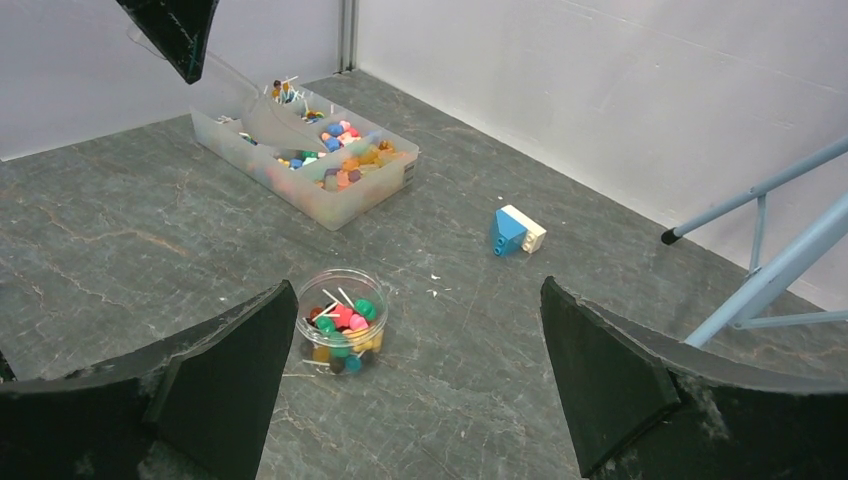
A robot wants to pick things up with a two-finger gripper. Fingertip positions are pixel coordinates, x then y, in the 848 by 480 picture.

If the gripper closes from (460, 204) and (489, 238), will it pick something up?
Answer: No

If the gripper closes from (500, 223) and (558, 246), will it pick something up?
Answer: No

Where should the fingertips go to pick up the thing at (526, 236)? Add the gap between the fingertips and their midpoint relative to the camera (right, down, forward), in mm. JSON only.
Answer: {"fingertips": [[480, 230], [545, 254]], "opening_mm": 88, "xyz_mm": [117, 1, 558]}

